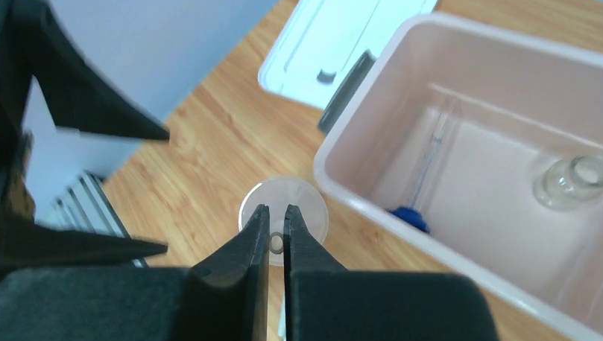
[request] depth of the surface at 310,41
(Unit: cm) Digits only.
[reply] 53.7
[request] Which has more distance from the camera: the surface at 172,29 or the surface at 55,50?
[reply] surface at 172,29
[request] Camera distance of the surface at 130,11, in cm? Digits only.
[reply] 47.5
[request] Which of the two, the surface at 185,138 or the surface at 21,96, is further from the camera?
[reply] surface at 185,138
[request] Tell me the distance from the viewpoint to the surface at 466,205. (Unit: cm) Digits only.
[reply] 39.1
